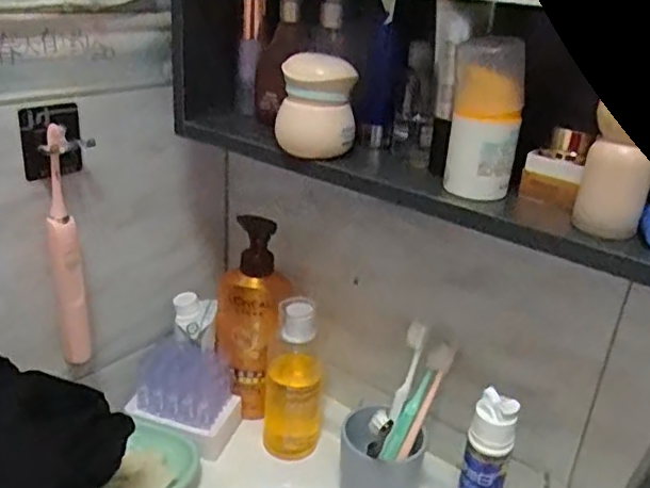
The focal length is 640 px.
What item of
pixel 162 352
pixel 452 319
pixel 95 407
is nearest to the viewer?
pixel 95 407

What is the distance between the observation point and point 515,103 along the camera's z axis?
43.6 centimetres

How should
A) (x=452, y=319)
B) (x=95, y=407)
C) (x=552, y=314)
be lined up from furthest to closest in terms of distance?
1. (x=452, y=319)
2. (x=552, y=314)
3. (x=95, y=407)

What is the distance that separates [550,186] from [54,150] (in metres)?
0.42

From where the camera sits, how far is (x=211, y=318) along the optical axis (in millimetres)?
727

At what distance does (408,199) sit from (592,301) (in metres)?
0.20

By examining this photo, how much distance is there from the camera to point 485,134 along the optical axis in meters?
0.44

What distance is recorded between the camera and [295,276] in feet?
2.36

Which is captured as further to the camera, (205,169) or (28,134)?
(205,169)

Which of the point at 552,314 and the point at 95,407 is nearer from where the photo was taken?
the point at 95,407

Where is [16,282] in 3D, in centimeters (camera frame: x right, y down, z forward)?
(-29.0, 3.7, 60.0)

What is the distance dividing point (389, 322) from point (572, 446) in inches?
8.43

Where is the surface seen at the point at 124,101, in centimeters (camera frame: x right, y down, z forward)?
(-19.6, -13.9, 62.3)

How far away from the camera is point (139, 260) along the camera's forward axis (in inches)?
27.96

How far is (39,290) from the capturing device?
614 mm

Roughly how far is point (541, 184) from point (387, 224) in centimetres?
21.5

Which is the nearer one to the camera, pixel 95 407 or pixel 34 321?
pixel 95 407

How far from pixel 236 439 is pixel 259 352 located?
0.11 m

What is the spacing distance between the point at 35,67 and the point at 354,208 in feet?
1.06

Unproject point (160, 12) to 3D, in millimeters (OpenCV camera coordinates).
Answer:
(-159, -224, 617)

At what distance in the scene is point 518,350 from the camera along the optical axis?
607 millimetres

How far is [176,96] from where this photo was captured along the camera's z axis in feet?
2.11

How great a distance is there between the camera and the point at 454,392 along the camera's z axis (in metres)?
0.67
